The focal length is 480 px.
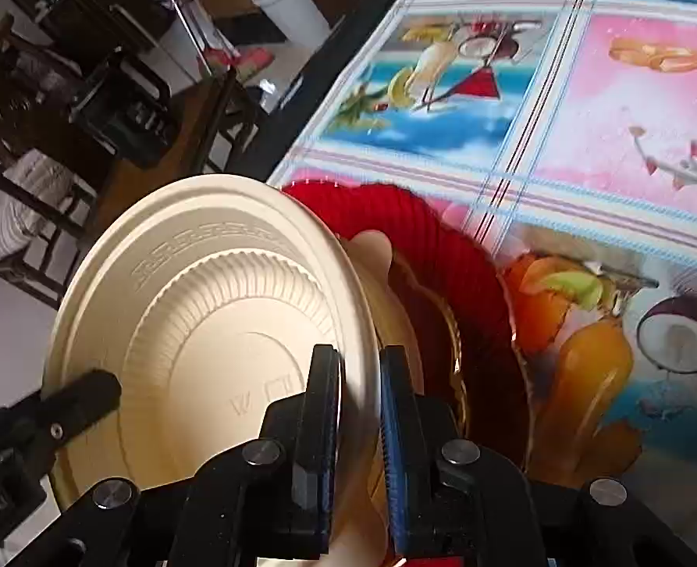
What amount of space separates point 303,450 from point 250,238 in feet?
0.342

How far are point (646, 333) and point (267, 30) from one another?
216.8 cm

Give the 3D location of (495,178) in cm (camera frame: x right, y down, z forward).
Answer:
(7.0, -4.9, 21.7)

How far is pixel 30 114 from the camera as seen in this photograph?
0.932 m

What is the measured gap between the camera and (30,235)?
1.216m

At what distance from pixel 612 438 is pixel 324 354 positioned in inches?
4.30

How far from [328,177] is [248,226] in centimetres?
11.8

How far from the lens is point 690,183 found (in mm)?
163

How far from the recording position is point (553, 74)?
0.225m

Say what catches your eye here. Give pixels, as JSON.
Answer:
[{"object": "red plate", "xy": [438, 267]}]

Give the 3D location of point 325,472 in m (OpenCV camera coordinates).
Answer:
(-0.004, 0.033, 0.078)

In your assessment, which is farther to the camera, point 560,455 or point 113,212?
point 113,212

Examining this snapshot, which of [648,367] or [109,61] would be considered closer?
[648,367]

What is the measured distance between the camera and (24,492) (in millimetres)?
101

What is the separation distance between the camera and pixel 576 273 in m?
0.177

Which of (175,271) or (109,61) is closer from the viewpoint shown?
(175,271)

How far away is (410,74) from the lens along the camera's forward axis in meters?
0.281

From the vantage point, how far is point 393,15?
0.324 meters
